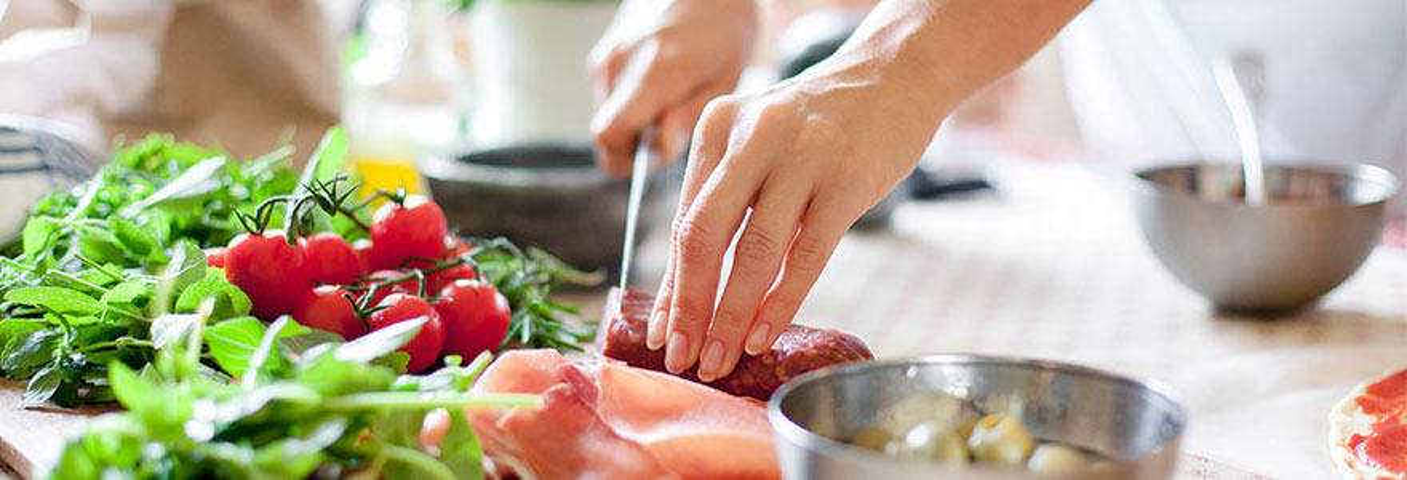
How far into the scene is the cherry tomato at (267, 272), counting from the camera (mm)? 940 millimetres.
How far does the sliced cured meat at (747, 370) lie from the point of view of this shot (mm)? 926 millimetres.
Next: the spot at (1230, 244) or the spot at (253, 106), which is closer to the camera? The spot at (1230, 244).
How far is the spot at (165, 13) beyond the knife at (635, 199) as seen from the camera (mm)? 223 millimetres.
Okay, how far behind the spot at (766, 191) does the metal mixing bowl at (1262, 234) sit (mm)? 255 millimetres.
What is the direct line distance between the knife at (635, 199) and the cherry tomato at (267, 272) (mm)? 272 millimetres.
